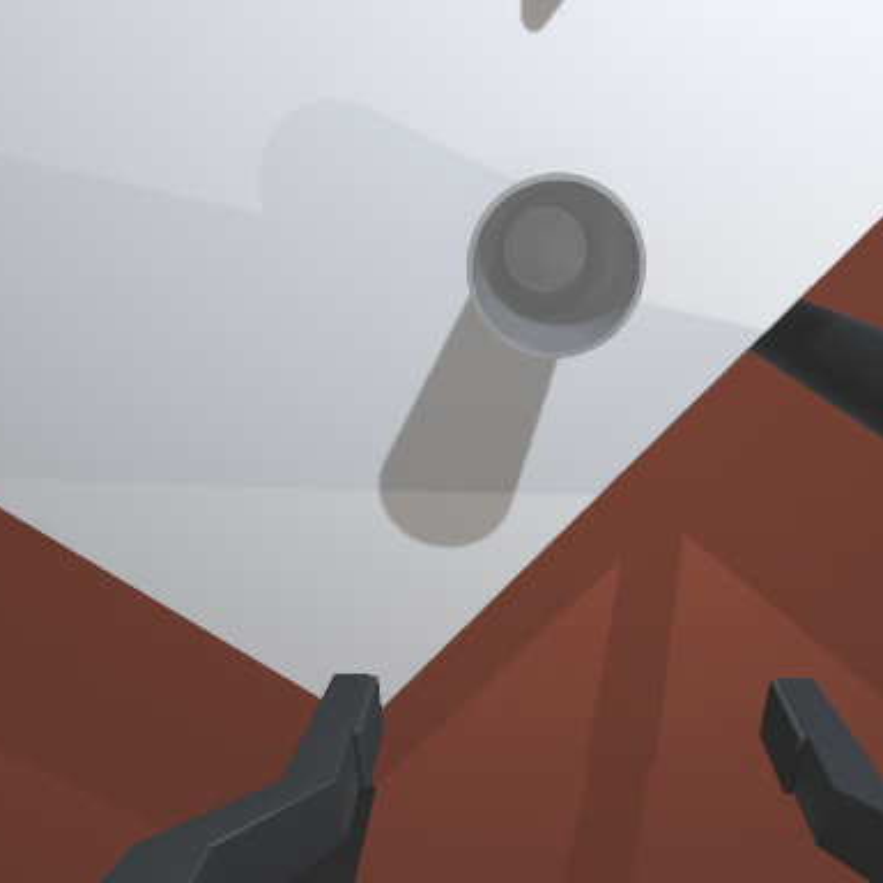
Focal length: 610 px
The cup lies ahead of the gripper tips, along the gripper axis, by 312 mm.
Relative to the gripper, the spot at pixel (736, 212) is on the right.
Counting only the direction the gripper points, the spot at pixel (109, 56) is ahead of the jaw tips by 312 mm.
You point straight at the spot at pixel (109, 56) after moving 251 mm left and 169 mm up.
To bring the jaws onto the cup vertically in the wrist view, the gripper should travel 53 mm up.
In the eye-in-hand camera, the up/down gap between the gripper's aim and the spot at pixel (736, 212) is 85 mm up.
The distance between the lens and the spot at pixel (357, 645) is 514 mm.
